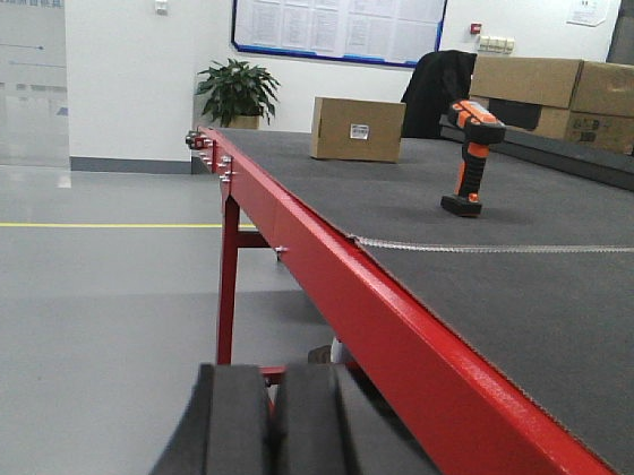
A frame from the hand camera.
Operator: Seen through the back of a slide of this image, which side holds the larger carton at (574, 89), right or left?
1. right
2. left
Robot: 2. left
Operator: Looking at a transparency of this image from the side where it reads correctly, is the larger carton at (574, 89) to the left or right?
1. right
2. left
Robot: 1. right
